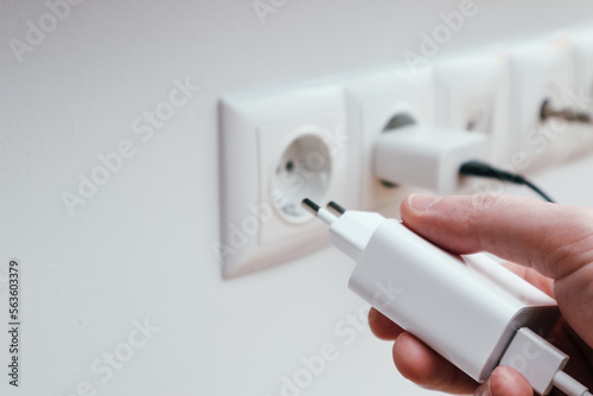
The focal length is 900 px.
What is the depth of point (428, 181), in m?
0.388
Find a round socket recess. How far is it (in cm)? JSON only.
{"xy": [301, 177], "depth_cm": 37.9}
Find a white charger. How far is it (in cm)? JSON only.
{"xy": [426, 155], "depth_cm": 38.7}
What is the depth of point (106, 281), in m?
0.333
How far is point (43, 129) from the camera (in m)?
0.308
